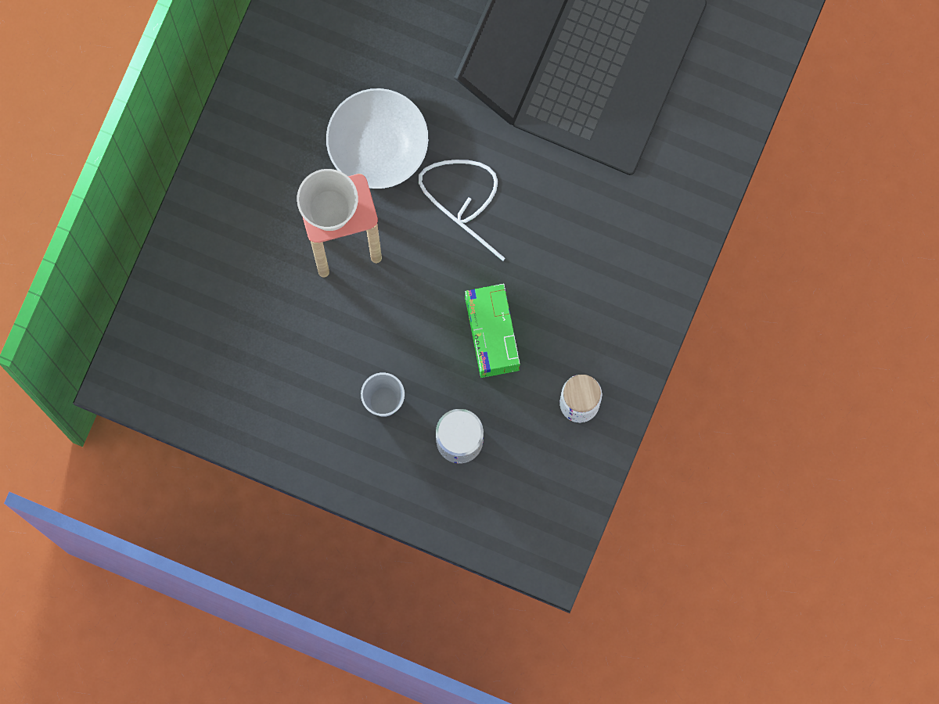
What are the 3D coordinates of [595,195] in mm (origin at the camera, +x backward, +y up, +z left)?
(-5593, 250, -202)

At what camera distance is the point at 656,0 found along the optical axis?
5.627m

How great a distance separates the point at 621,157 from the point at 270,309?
611mm

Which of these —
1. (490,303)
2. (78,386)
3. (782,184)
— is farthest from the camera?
(782,184)

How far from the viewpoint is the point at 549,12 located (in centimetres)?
559.4

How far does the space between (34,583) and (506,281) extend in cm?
118.5

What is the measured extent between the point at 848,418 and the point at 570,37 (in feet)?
3.427

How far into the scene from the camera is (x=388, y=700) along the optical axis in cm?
620.0

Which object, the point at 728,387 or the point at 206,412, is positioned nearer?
the point at 206,412

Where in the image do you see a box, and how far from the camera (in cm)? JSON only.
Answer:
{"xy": [492, 330], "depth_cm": 548.3}

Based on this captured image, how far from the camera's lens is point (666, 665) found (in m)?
6.210

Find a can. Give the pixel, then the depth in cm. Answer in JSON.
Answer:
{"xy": [459, 436], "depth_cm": 542.6}

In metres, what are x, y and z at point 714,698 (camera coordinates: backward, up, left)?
(-6.202, -0.616, -0.435)

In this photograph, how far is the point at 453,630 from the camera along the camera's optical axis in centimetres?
621.8

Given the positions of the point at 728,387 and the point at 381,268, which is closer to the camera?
the point at 381,268

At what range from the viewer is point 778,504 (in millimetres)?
6252

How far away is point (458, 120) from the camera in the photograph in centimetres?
561.0

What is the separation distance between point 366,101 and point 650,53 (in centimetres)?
46.3

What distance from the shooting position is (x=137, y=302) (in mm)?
5567
